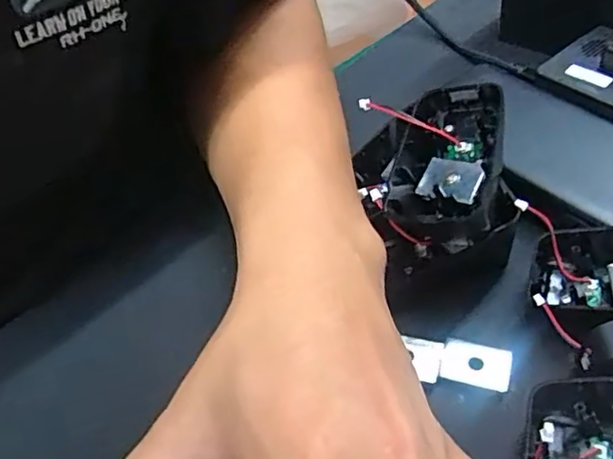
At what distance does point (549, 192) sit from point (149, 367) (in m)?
0.20

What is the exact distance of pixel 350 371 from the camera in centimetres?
18.2

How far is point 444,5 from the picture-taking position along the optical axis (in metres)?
0.48

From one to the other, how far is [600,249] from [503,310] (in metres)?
0.05

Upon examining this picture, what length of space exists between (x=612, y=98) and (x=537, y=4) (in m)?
0.12

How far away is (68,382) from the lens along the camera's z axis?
0.910 feet

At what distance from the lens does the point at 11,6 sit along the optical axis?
20.5 cm

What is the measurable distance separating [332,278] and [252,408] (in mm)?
55

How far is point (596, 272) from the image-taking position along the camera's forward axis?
0.839 ft

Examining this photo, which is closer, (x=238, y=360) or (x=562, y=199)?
(x=238, y=360)

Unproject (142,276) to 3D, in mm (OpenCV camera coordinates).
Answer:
(-75, 22, 307)

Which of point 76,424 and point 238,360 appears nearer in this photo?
point 238,360

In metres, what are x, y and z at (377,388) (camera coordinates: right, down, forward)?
(0.022, 0.048, 0.182)

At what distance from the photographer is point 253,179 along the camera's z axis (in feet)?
0.82

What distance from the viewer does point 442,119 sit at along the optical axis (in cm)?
27.5

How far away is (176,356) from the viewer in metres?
0.28

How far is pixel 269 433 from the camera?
165mm

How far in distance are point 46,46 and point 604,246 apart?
0.23 metres

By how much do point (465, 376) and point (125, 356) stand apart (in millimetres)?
147

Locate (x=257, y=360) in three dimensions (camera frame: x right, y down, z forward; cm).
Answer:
(-1.3, 3.9, 18.5)
